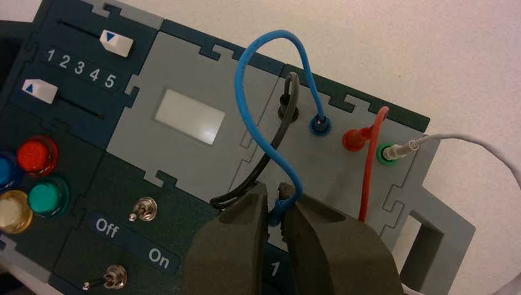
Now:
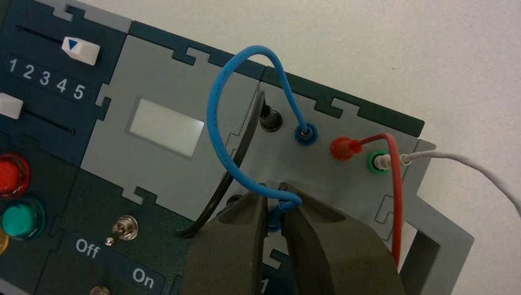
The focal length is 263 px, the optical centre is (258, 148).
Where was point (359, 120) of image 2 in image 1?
[369, 115]
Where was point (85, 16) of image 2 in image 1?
[120, 13]
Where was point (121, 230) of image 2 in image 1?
[142, 210]
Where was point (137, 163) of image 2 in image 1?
[160, 148]
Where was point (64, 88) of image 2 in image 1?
[96, 77]
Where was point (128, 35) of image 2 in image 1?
[159, 32]
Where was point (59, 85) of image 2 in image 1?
[92, 74]
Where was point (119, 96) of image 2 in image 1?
[147, 85]
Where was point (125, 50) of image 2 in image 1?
[156, 45]
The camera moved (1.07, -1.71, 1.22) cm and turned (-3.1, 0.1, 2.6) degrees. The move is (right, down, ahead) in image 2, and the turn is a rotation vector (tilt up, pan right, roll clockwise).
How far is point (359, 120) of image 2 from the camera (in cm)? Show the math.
In image 1: (369, 115)
Lens distortion: small
Corrected for the turn = (369, 115) rotated by (3.1, -0.1, -2.6) degrees = (367, 95)
Disparity in y = 95 - 120 = -25 px
Pixels from centre = 95 - 148 = -53 px
Depth = (focal length * move down - pixels from centre * move ahead) / disparity = (263 * (-1.71) - (-53) * 1.22) / (-25) = (-449.73 - (-64.66)) / (-25) = -385.07 / (-25) = 15.4 cm
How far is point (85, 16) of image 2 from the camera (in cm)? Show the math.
In image 1: (120, 13)
Lens distortion: small
Corrected for the turn = (120, 13) rotated by (3.1, -0.1, -2.6) degrees = (109, 1)
Disparity in x = 109 - 85 = 24 px
Pixels from centre = 109 - 258 = -149 px
Depth = (focal length * move right - pixels from centre * move ahead) / disparity = (263 * 1.07 - (-149) * 1.22) / 24 = (281.41 - (-181.78)) / 24 = 463.19 / 24 = 19.3 cm
